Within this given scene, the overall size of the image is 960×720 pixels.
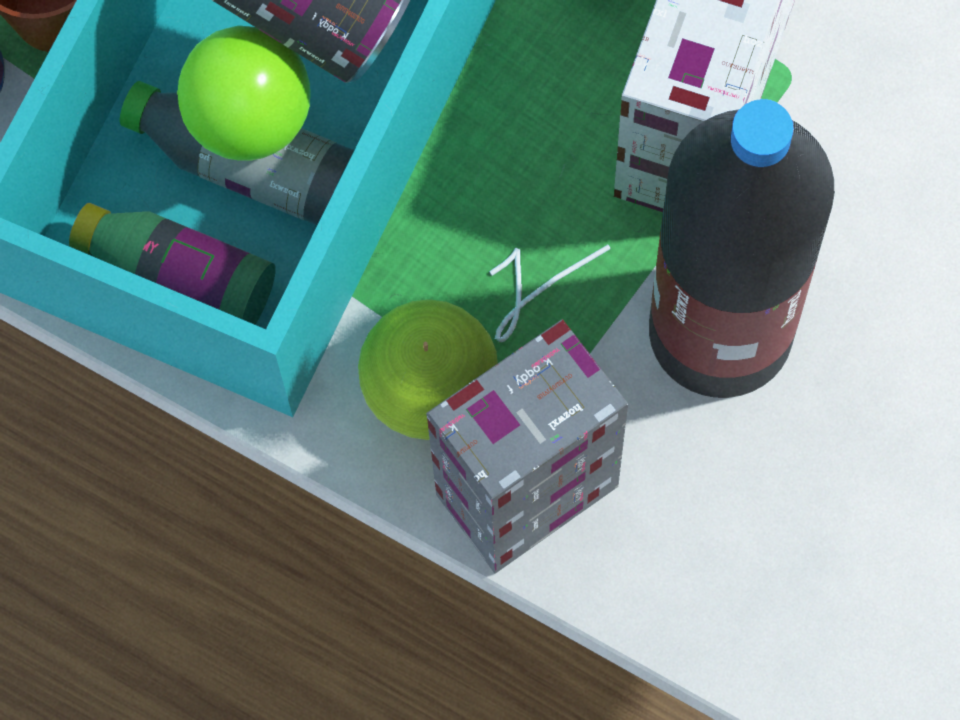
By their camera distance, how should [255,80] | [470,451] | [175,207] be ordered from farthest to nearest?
[175,207]
[255,80]
[470,451]

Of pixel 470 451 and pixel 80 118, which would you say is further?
pixel 80 118

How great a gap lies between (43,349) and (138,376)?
923 mm

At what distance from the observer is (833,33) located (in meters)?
1.720

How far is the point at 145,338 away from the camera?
1625 millimetres

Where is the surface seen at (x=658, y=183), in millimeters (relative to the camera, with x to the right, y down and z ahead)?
(107, -106, 1643)

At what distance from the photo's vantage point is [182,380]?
1.656 meters

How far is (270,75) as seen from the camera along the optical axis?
5.184ft

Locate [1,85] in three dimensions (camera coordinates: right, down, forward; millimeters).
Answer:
(-298, -171, 1710)

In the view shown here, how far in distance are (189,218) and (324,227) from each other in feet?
0.517

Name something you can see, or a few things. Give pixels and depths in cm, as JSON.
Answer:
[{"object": "bottle", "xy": [177, 259], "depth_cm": 162.5}]

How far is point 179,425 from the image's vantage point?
2533 mm

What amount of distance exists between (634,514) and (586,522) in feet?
0.095

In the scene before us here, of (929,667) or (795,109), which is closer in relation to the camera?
(929,667)

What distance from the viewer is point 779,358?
1.616 meters

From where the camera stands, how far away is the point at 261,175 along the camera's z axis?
1645mm

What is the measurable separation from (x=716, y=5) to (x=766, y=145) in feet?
0.709

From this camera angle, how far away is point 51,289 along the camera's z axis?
1614 mm
